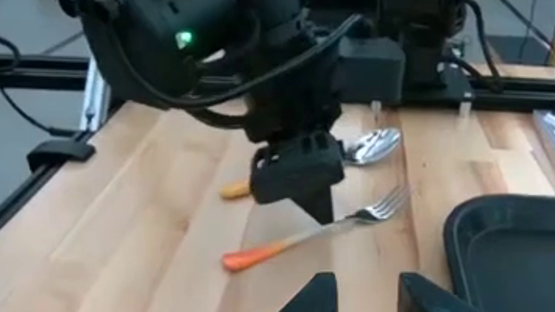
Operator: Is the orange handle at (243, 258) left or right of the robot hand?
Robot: left
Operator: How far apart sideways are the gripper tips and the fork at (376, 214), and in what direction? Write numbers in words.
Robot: right by three centimetres
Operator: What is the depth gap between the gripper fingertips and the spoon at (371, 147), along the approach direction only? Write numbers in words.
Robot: forty-one centimetres
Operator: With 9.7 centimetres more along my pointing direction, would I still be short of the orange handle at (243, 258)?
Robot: yes
